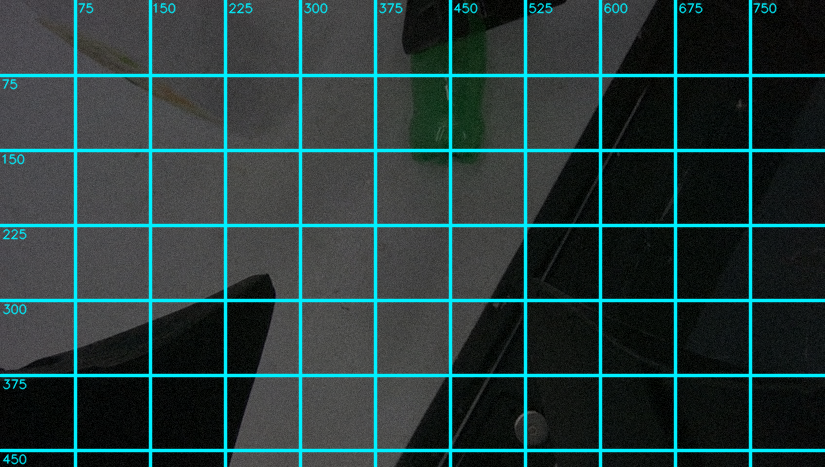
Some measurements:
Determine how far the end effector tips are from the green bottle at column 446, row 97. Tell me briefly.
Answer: Something like 22 cm.
